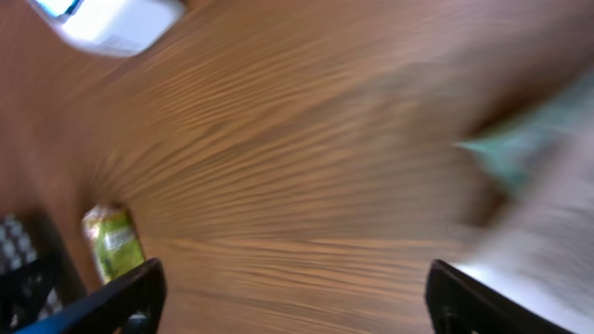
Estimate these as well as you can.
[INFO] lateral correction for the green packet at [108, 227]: left
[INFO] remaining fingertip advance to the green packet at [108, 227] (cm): 25
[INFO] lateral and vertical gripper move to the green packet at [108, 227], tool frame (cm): 25 to the left and 16 down
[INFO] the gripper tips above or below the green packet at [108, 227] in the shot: below
